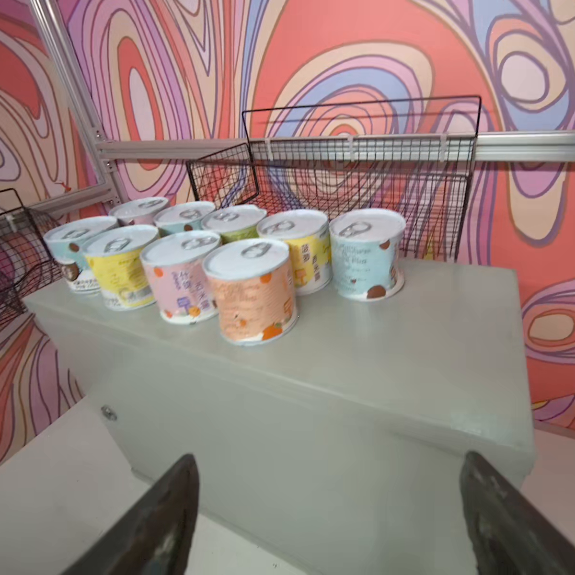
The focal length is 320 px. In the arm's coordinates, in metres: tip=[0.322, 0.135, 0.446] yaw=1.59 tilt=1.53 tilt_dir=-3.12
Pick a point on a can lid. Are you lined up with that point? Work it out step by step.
Can lid: pixel (248, 258)
Going straight down, the gripper lands: below the picture
Gap right in the picture: about -0.063 m
Gap up in the picture: about 0.197 m
Picture right, in the arm's axes = (cos(yaw), sin(yaw)) = (cos(1.59), sin(1.59)) = (-0.019, 1.000)
Picture up, in the arm's axes = (-sin(yaw), cos(yaw)) = (-1.000, -0.019)
Move = gap right * picture right + gap up * picture up = -0.063 * (-0.019, 1.000) + 0.197 * (-1.000, -0.019) = (-0.196, -0.067) m
Goal = tip + move = (0.322, 0.135) + (-0.196, -0.067) = (0.126, 0.068) m
Distance to move = sqrt((-0.196)^2 + (-0.067)^2) = 0.207 m
Lined up (within 0.02 m)? 0.207 >= 0.02, so no
